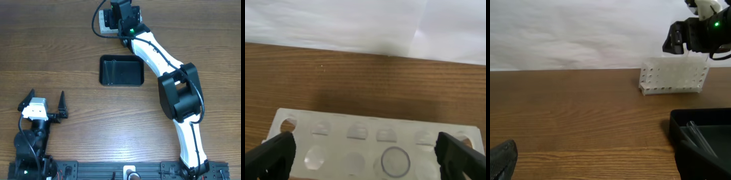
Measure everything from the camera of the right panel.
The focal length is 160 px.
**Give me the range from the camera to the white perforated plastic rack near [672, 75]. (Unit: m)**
around 0.446 m

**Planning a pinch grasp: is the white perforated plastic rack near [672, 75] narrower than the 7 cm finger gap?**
no

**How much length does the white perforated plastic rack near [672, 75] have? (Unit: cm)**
around 18.1 cm

